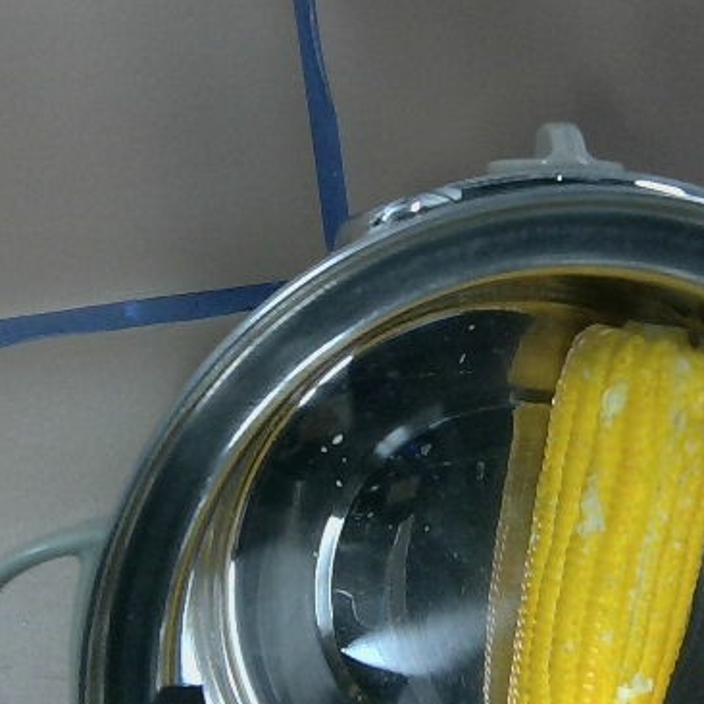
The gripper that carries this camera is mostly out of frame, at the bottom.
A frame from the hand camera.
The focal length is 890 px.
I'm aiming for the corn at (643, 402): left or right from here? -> right
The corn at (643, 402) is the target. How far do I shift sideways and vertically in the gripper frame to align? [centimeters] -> right by 5.4, up by 4.1
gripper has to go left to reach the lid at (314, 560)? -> yes
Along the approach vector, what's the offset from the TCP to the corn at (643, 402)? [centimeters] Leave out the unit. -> 9.4
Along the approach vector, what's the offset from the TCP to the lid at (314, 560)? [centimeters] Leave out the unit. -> 13.1
